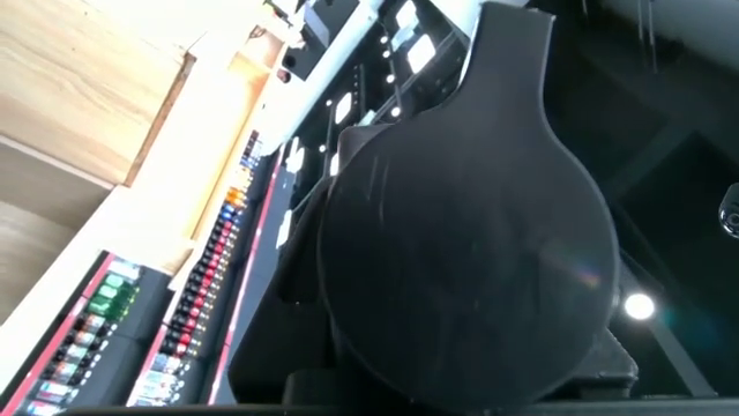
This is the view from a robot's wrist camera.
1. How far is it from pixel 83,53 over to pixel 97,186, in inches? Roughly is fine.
Just about 10 in.
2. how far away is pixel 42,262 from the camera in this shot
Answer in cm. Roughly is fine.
Its depth is about 70 cm.
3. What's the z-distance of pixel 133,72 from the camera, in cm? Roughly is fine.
It's roughly 58 cm from the lens.
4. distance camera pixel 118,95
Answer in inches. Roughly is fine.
Somewhere near 23 in.
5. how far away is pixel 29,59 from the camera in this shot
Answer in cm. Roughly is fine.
55 cm or so.
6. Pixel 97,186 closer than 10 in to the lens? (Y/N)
N
